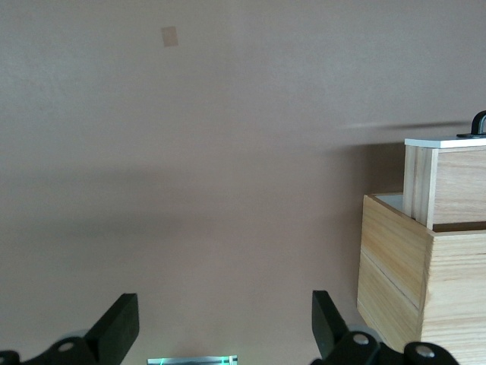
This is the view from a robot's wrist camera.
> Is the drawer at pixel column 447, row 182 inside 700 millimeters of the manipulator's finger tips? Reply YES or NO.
YES
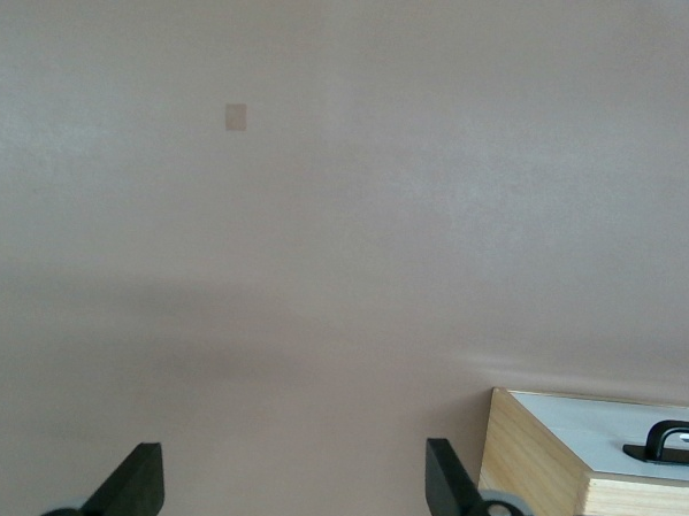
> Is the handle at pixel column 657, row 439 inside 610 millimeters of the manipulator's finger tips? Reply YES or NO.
YES
